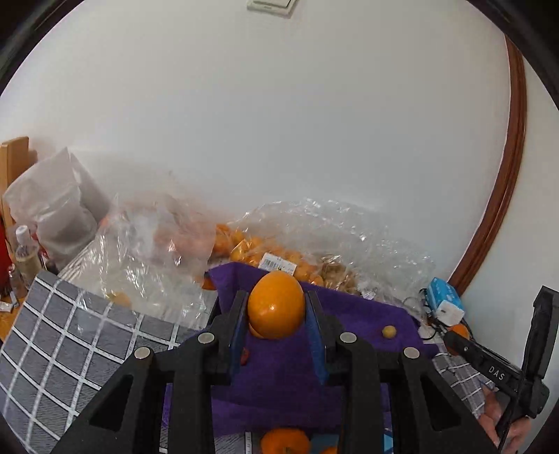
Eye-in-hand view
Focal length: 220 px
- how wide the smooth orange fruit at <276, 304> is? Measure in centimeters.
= 2.9
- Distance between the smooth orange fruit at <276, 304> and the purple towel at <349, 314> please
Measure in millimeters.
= 268
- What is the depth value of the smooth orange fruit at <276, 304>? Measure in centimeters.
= 10.0
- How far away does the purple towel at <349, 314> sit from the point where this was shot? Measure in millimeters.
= 323
